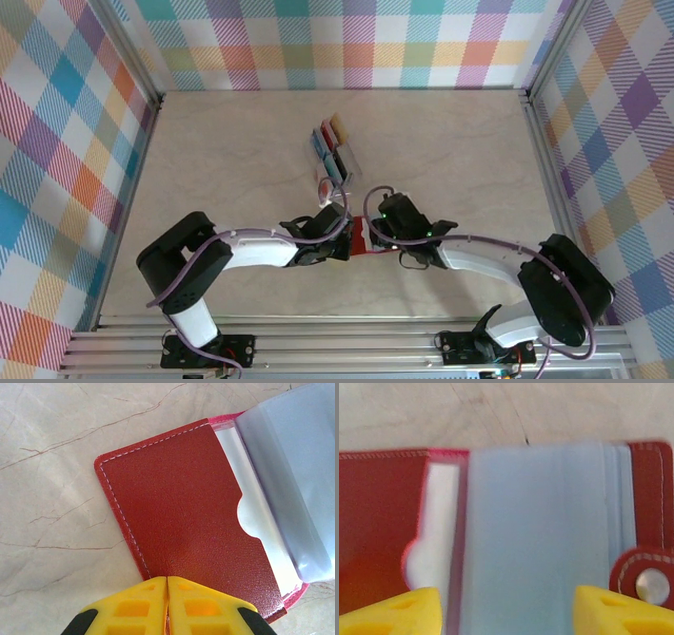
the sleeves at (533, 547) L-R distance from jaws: Right: 12 millimeters.
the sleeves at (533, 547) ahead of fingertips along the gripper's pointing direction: 40 millimeters.
